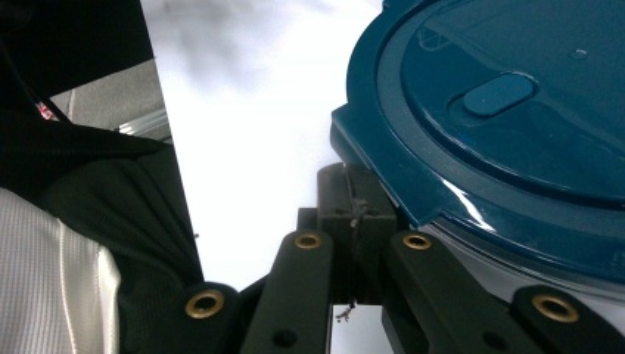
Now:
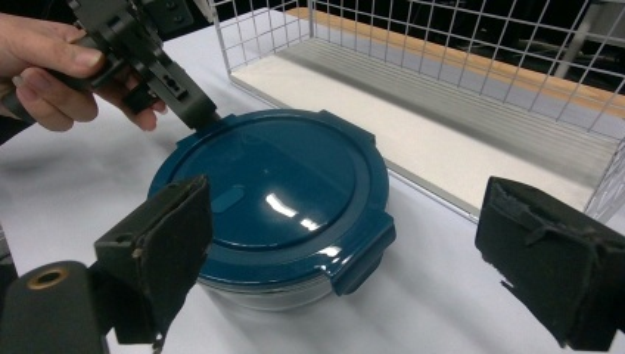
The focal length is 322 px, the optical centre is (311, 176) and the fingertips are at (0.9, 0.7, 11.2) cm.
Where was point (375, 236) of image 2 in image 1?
out of view
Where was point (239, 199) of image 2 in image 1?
[524, 98]
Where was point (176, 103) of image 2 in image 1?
out of view
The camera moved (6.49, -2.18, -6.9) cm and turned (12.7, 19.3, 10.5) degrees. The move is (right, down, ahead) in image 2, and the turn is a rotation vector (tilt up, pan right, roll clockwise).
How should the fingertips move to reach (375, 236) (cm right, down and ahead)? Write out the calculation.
Match in image 1: out of view, so can't triangulate
Depth by eye ≈ 16.4 cm
Right of the camera = (x - centre x) × depth / focal length = (375 - 311) × 16.4 / 322 = 3.3 cm
Down from the camera = (y - centre y) × depth / focal length = (236 - 176) × 16.4 / 322 = 3.1 cm
From the fingertips = (right, down, depth) - fingertips = (3.3, 3.1, 16.4) - (0.9, 0.7, 11.2) = (2.4, 2.4, 5.2) cm
Would closing now pinch that exact spot? no
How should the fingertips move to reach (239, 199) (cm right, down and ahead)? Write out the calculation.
Match in image 1: (524, 98)
Lens distortion: small
Corrected for the turn = (524, 98) rotated by (-12.7, -19.3, -10.5) degrees = (380, 154)
Disparity in x = 380 - 239 = 141 px
Pixels from centre = 380 - 311 = 69 px
Depth = (focal length × move right - pixels from centre × move ahead) / disparity = (322 × 6.49 - 69 × (-6.9)) / 141 = (2089.78 - (-476.1)) / 141 = 2565.88 / 141 = 18.2 cm
Right of the camera = (x - centre x) × depth / focal length = (239 - 311) × 18.2 / 322 = -4.1 cm
Down from the camera = (y - centre y) × depth / focal length = (199 - 176) × 18.2 / 322 = 1.3 cm
From the fingertips = (right, down, depth) - fingertips = (-4.1, 1.3, 18.2) - (0.9, 0.7, 11.2) = (-5.0, 0.6, 7.0) cm
Would closing now pinch that exact spot? no
